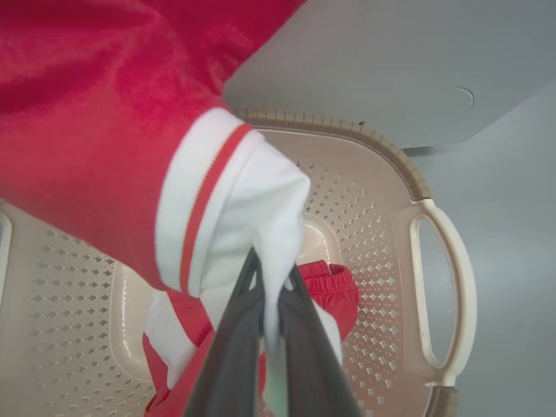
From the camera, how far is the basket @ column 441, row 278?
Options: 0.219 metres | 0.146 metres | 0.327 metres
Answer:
0.327 metres
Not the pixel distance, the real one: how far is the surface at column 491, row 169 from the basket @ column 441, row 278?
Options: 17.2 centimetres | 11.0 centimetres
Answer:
17.2 centimetres
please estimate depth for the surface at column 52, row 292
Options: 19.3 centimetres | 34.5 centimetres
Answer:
19.3 centimetres
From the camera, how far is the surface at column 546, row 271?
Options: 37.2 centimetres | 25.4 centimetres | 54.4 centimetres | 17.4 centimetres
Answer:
37.2 centimetres
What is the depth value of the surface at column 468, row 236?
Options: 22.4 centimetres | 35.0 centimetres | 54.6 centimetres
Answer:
35.0 centimetres
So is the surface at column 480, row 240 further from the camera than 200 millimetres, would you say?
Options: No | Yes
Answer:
Yes
